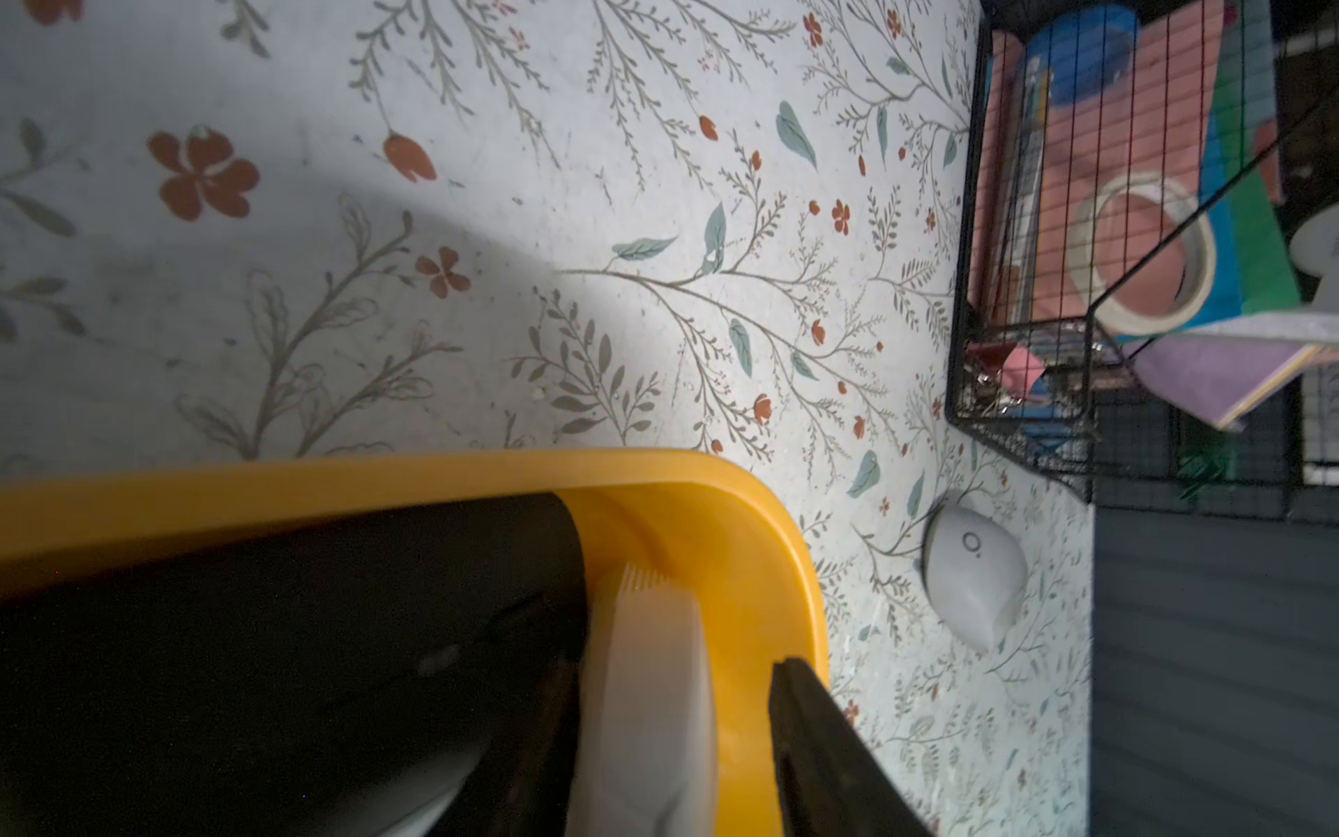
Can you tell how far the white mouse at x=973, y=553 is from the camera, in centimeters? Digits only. 27.9
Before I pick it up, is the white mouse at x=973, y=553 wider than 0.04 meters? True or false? true
